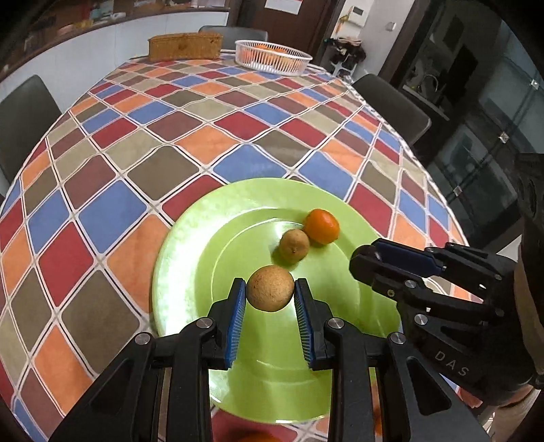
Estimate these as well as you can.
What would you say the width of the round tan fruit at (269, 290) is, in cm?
2.5 cm.
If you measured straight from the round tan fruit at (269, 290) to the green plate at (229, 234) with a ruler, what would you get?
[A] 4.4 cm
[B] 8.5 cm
B
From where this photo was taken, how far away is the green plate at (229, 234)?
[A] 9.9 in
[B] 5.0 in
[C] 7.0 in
C
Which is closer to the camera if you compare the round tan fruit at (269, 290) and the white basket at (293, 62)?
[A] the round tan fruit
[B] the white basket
A
